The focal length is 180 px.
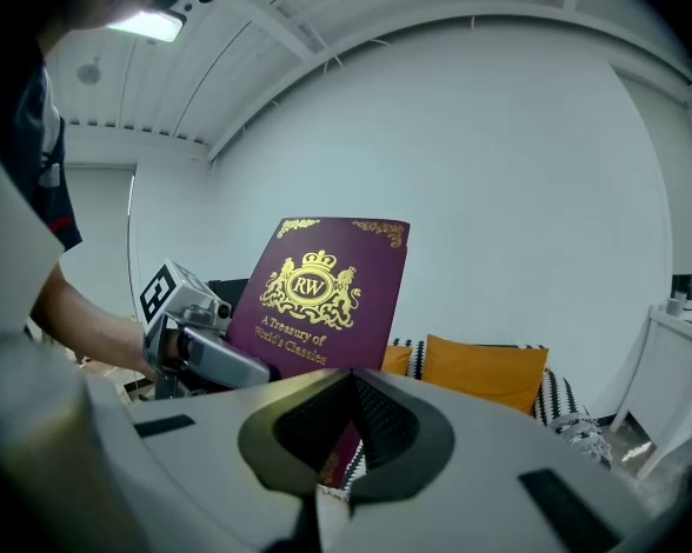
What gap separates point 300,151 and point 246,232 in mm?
926

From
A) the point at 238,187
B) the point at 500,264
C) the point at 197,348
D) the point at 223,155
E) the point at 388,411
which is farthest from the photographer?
the point at 223,155

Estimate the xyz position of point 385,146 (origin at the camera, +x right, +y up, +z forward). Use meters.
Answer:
(0.212, 0.729, 0.854)

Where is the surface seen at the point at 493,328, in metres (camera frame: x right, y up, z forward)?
(0.688, -0.242, 0.656)

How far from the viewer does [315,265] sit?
0.148 m

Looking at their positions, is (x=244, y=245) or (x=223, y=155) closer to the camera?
(x=244, y=245)

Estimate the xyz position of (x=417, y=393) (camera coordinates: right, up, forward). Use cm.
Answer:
(3.3, -5.5, 7.0)

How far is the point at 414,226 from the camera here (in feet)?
2.724

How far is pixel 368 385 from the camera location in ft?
0.274

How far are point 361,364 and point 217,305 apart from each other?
0.596ft

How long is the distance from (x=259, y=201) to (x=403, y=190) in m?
1.276

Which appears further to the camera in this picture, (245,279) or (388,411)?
(245,279)

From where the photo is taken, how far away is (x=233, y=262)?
1810 mm

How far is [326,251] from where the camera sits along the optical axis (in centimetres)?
15.1

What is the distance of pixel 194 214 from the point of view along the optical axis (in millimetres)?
1927

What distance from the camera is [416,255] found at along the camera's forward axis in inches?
33.10

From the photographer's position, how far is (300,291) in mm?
143

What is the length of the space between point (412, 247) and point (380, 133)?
0.694 m

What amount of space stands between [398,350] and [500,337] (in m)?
0.505

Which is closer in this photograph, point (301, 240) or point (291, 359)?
point (291, 359)

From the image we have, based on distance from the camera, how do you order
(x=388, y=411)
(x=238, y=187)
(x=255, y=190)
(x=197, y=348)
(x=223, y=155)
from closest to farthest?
(x=388, y=411) → (x=197, y=348) → (x=255, y=190) → (x=238, y=187) → (x=223, y=155)

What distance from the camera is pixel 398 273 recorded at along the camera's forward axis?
0.414 ft

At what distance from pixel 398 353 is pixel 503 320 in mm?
519
